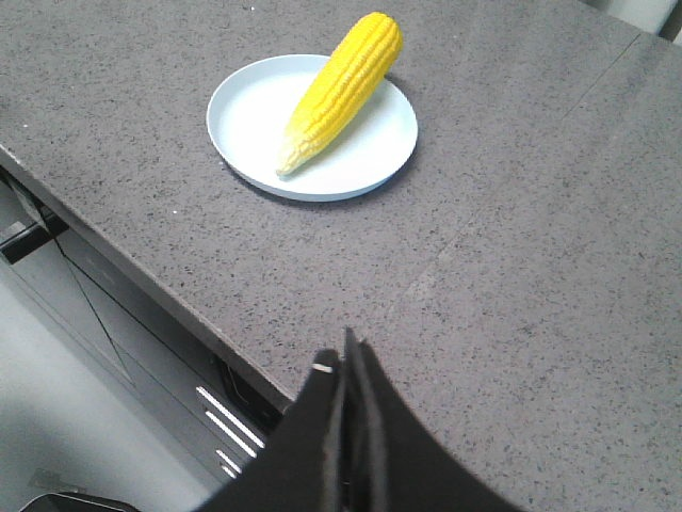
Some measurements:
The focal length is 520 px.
The spot at (71, 198) is at a depth of 41 centimetres.
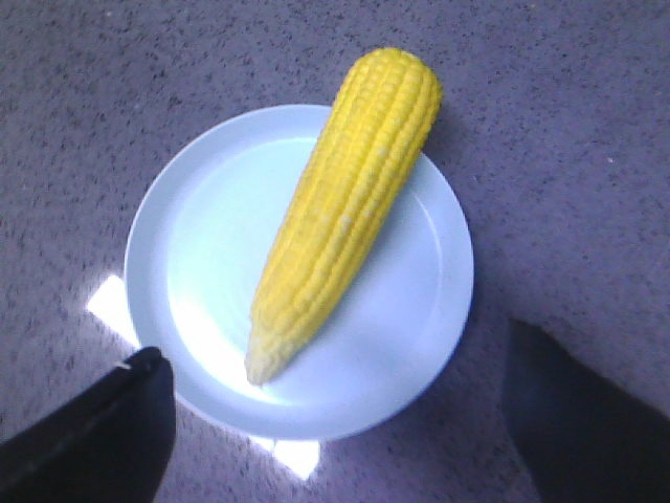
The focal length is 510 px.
The spot at (669, 247) is at a depth of 29 centimetres.
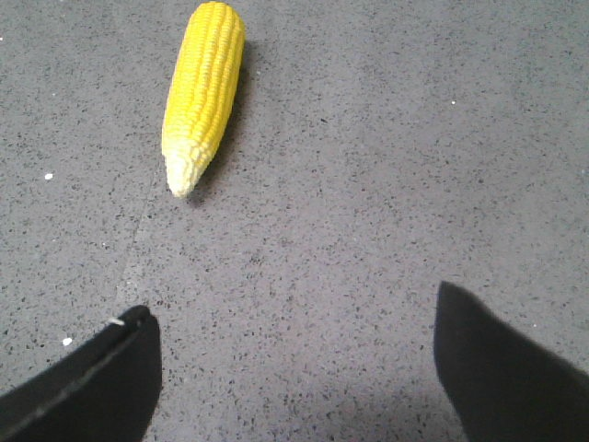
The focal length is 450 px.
The spot at (323, 339) is at a depth of 26 centimetres.
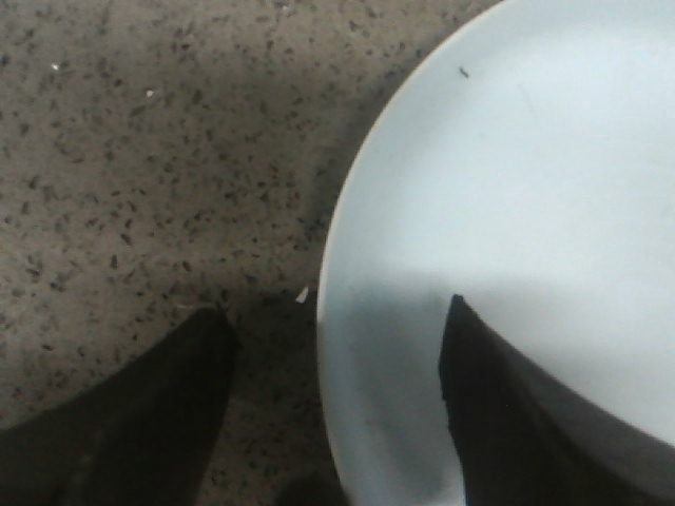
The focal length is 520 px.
The spot at (397, 81) is at a depth of 15 centimetres.
